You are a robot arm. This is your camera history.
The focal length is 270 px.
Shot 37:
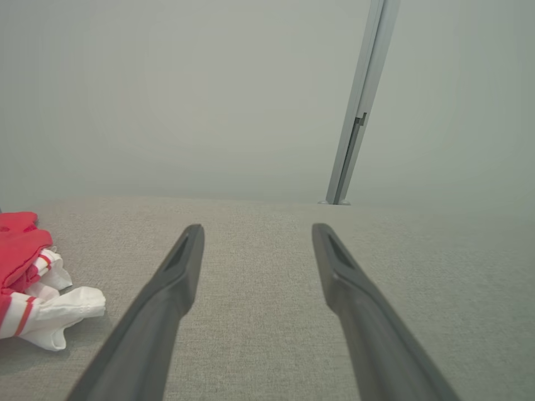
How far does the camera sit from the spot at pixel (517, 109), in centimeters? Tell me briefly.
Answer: It's roughly 78.0 cm from the lens.
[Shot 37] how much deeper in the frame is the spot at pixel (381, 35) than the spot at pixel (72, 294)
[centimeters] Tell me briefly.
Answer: About 46.9 cm.
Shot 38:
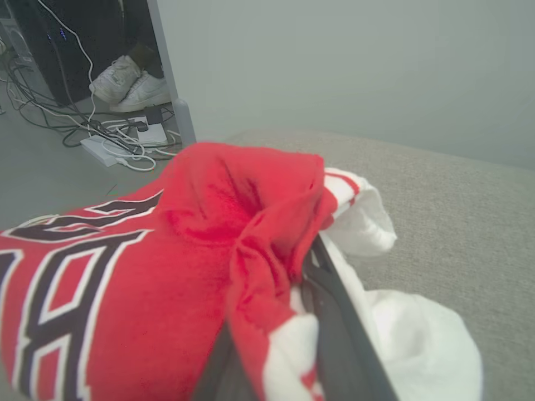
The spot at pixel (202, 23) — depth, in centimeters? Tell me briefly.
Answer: Approximately 61.5 cm.
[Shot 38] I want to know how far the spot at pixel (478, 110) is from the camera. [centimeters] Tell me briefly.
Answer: The camera is 49.1 cm from the spot at pixel (478, 110).
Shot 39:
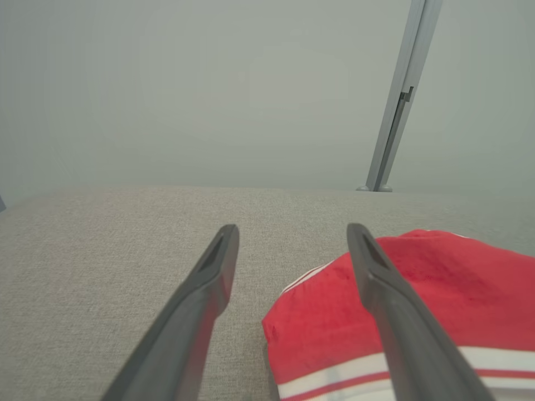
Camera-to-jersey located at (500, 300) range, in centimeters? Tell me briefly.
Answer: That's 13.0 cm.
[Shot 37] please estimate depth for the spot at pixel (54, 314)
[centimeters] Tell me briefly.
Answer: Roughly 18.9 cm.
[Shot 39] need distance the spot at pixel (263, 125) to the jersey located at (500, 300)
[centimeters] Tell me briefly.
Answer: About 59.9 cm apart.
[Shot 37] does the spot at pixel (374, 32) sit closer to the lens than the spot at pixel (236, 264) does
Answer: no
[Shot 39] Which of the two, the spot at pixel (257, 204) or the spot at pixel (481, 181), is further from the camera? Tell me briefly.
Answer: The spot at pixel (481, 181), by depth.
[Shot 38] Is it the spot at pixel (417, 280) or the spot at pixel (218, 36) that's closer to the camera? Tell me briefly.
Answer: That would be the spot at pixel (417, 280).
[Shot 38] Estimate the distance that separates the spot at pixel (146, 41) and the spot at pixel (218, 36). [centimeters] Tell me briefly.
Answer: 86.9 cm
